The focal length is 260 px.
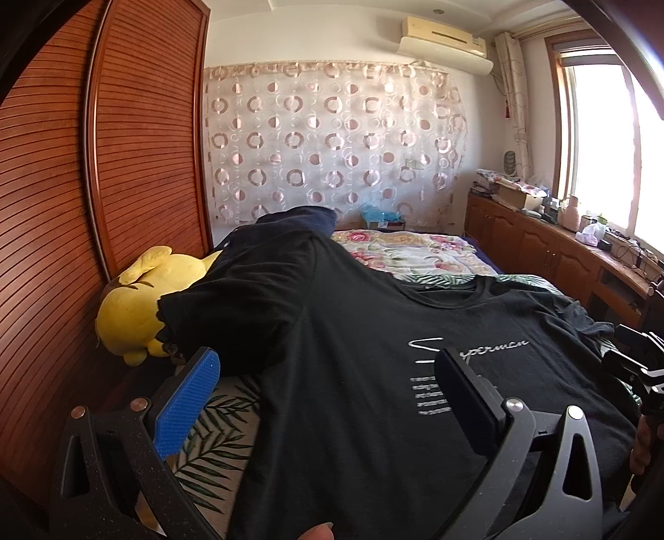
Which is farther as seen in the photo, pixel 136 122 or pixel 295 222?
pixel 136 122

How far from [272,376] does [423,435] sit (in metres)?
0.141

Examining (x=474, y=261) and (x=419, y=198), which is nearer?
(x=474, y=261)

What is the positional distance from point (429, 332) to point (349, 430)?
6.79 inches

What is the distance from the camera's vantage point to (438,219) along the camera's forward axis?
2068 mm

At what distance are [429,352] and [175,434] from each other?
271 mm

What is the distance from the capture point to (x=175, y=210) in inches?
34.61

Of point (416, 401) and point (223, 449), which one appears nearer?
point (223, 449)

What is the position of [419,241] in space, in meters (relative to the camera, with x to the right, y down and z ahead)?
(0.532, -0.219, 1.385)

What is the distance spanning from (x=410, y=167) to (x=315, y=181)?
783 mm

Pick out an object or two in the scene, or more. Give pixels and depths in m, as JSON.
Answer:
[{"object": "yellow plush toy", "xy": [137, 303], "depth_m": 0.450}]

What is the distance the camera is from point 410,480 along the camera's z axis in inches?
5.78

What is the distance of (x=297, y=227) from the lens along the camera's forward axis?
361mm

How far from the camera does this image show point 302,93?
5.216ft

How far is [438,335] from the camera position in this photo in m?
0.300

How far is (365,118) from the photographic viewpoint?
5.571 ft

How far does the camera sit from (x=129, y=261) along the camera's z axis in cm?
61.0

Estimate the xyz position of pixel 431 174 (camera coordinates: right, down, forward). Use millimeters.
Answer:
(883, -880, 1893)
